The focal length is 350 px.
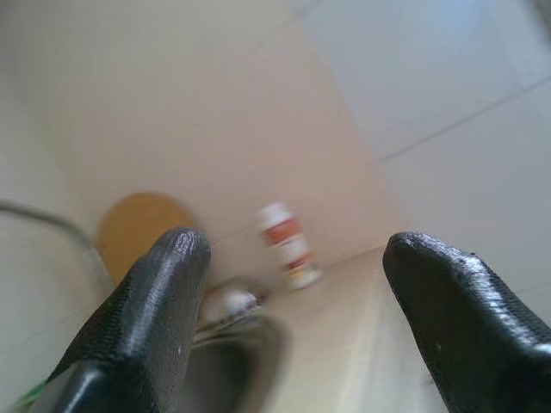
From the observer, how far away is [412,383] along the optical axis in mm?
304

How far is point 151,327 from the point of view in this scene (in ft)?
0.202

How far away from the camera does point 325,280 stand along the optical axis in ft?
1.769

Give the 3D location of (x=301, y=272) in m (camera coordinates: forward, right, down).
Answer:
(0.556, 0.038, 0.104)

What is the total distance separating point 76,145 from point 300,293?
2.164 feet

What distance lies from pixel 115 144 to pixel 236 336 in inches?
21.15

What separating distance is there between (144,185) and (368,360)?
65.1 centimetres

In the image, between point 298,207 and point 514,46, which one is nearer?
point 514,46

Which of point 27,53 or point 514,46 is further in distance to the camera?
point 27,53

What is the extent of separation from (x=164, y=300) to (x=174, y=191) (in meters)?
0.729

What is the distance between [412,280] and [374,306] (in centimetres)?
30.1

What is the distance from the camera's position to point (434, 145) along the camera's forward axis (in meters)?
0.519

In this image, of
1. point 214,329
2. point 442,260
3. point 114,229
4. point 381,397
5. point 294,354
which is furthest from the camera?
point 114,229

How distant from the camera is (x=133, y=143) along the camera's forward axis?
78.7cm

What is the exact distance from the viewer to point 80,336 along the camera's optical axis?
61 mm

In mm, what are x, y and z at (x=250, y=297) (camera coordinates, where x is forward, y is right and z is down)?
(564, -43, 146)

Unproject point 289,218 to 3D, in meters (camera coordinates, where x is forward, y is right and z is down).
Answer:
(0.599, 0.021, 0.020)

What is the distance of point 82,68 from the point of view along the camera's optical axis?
809mm

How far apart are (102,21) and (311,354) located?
32.88 inches

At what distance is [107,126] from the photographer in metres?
0.802

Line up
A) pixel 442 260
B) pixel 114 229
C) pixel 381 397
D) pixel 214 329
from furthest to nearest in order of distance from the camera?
pixel 114 229, pixel 214 329, pixel 381 397, pixel 442 260

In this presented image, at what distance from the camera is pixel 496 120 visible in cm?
48.2

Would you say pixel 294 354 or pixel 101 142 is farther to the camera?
pixel 101 142
